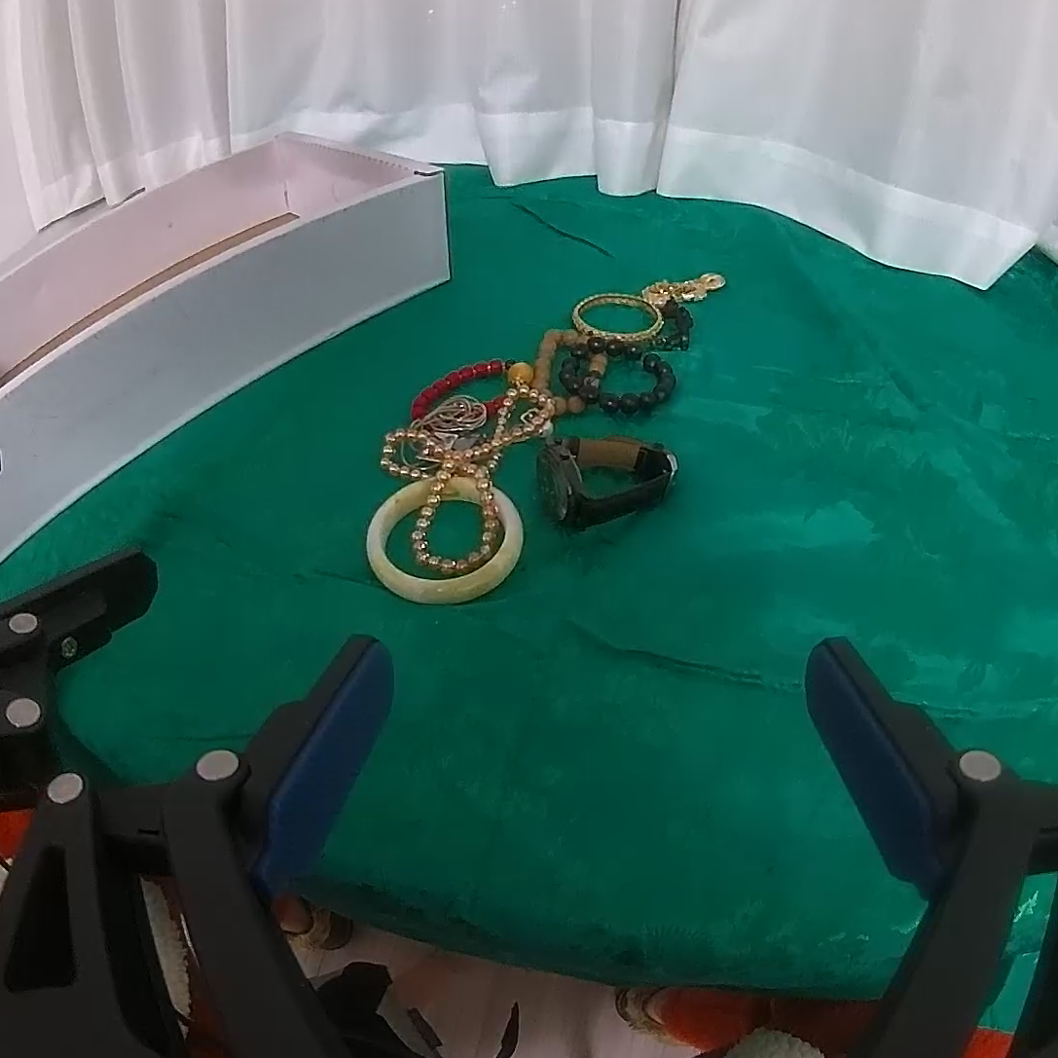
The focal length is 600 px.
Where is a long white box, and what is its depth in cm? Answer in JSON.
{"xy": [121, 329], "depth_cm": 27.6}
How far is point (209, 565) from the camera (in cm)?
26.8
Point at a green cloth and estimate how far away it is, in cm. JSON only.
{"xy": [954, 479], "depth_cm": 33.9}
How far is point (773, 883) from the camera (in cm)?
18.3
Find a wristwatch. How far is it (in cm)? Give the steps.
Location: (569, 505)
Edge pixels: (538, 484), (671, 481)
Size in the image = sqrt((671 - 538)^2 + (484 - 481)^2) = 133 px
Real size ≈ 6.8 cm
Depth = focal length * real size / size in the image = 600 * 6.8 / 133 = 30.7 cm
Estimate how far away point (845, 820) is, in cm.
19.9
